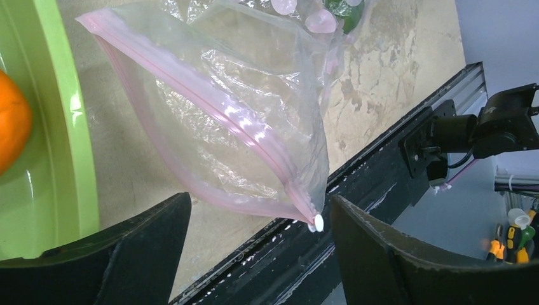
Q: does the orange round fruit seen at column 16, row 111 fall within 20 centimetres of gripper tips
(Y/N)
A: Y
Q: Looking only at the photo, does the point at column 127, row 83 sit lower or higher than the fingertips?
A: higher
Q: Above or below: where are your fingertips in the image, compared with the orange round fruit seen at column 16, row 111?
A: below
